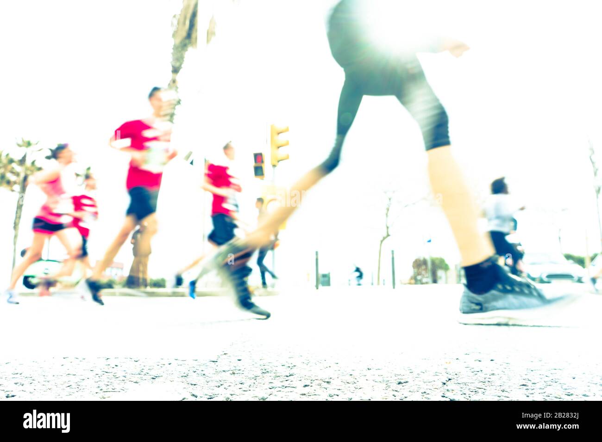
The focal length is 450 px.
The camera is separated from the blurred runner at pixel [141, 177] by 3.35 meters.
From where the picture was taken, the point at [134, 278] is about 3.45 meters away.
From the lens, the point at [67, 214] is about 3.53 meters away.
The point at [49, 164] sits 3.57 meters from the camera.
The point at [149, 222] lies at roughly 3.36 meters from the camera.
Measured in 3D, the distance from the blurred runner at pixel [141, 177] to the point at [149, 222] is 0.34 meters.
